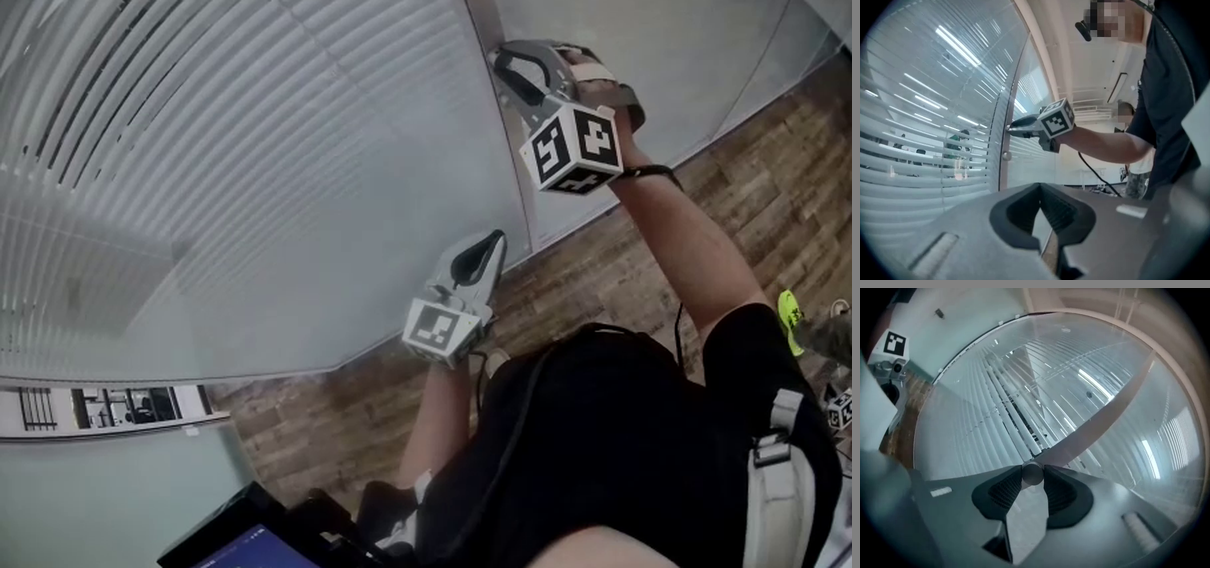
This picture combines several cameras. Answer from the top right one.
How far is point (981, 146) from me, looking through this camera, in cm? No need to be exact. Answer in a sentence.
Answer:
Point (981, 146) sits 22 cm from the camera.
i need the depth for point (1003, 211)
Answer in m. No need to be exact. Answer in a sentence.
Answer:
From where the picture was taken, point (1003, 211) is about 0.05 m away.
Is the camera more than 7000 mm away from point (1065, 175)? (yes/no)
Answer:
No
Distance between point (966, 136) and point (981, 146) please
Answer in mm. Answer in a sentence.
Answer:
Measured point to point, point (966, 136) and point (981, 146) are 51 mm apart.
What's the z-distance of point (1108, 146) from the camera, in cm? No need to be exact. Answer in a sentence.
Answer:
From where the picture was taken, point (1108, 146) is about 21 cm away.
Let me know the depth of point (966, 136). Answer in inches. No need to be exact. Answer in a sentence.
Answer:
The distance from the camera to point (966, 136) is 7 in.
